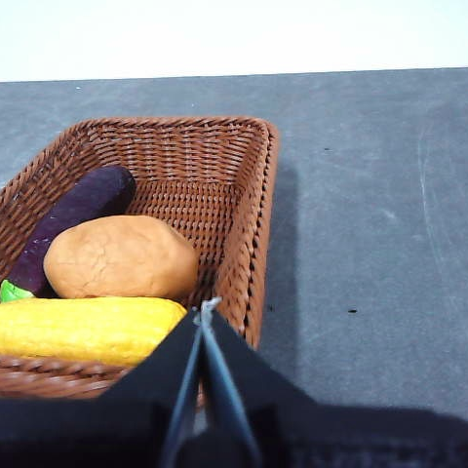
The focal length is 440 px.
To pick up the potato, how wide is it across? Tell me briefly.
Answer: Something like 4.7 cm.
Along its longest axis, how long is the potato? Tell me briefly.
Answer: Approximately 8.8 cm.
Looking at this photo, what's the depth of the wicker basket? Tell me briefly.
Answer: It's roughly 40.8 cm from the lens.
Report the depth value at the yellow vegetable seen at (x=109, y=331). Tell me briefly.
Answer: About 21.4 cm from the camera.
